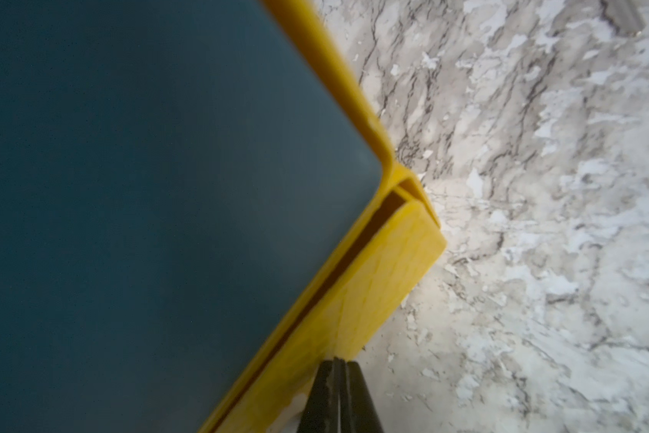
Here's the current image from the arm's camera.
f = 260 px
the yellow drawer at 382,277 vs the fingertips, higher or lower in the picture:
Higher
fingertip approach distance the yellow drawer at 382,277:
0.3 inches
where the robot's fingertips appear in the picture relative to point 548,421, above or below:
Above
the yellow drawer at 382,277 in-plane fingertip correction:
Right 0.6 inches / up 1.3 inches
